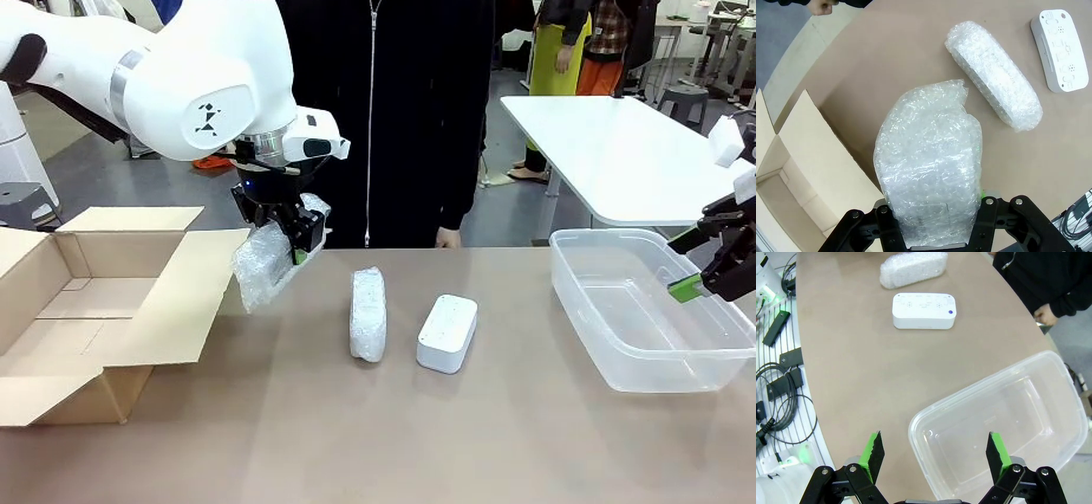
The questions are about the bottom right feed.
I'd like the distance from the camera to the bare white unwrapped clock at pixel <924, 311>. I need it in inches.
15.0 inches
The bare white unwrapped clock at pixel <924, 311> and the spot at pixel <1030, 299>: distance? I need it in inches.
18.5 inches
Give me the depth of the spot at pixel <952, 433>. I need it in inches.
14.4 inches
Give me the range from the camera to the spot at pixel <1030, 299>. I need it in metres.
0.588 metres
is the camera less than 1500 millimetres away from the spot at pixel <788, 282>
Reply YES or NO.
YES
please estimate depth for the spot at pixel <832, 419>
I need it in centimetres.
35.9 centimetres
